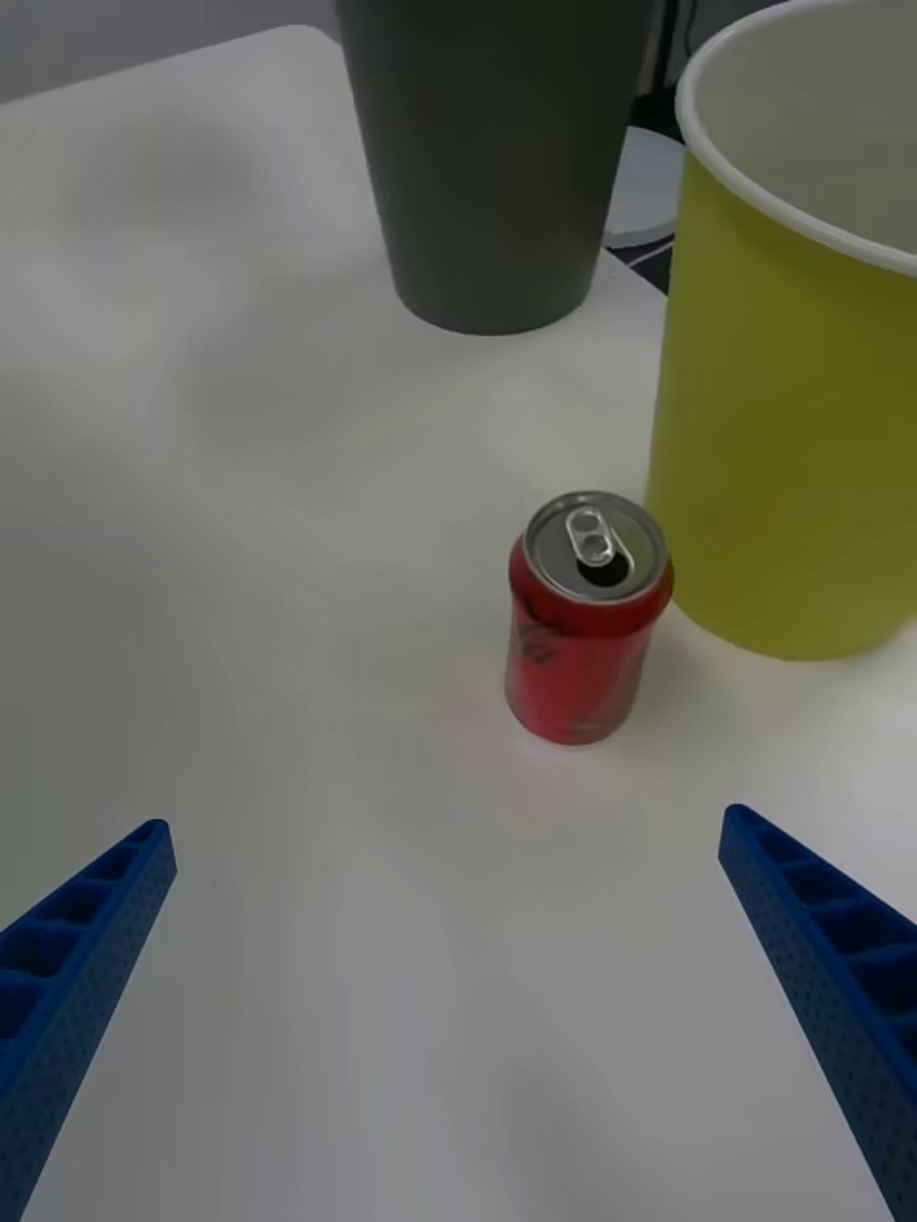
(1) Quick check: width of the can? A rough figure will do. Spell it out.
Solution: five centimetres
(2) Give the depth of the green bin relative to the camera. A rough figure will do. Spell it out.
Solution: twenty-five centimetres
